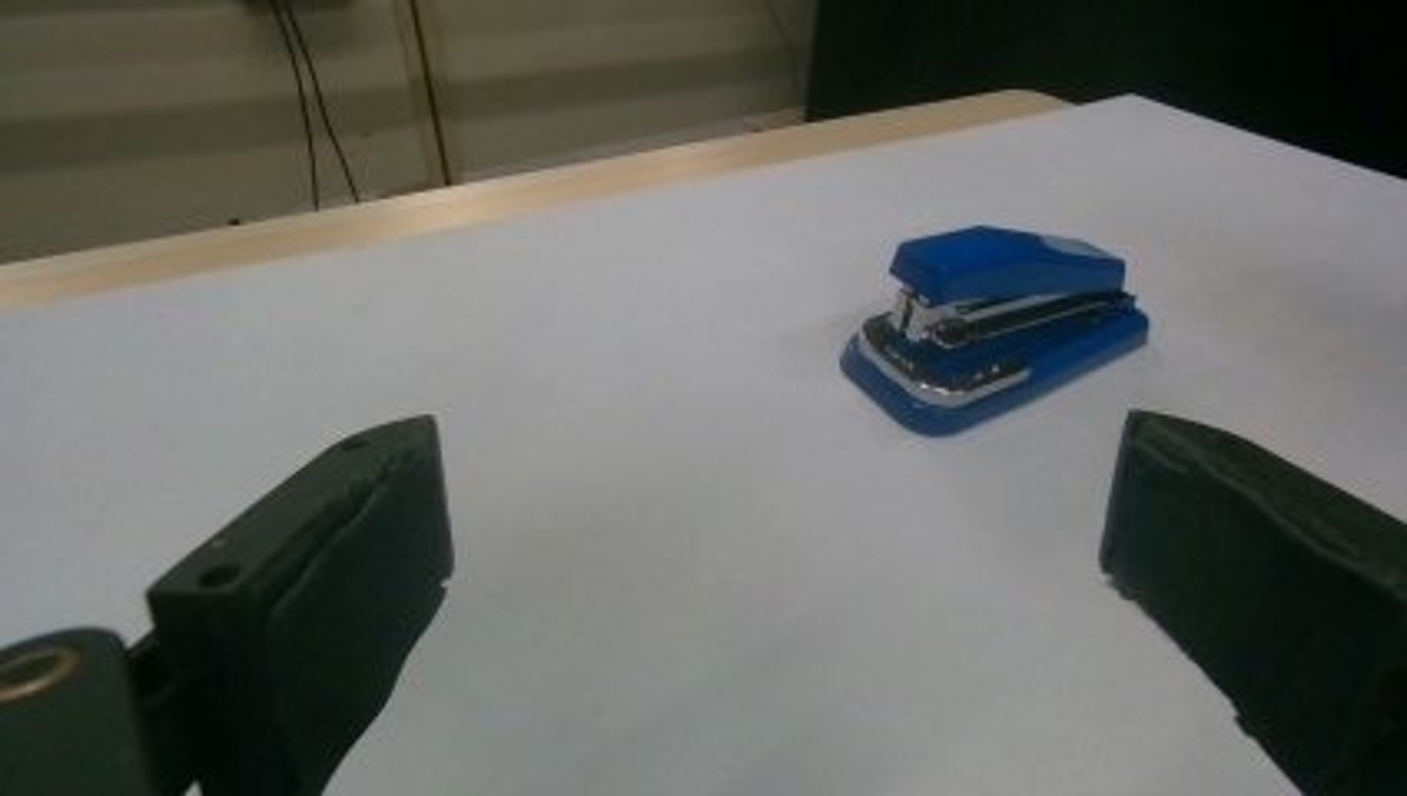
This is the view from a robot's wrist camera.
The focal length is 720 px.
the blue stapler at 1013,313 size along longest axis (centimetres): 11.6
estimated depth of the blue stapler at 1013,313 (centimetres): 27.1
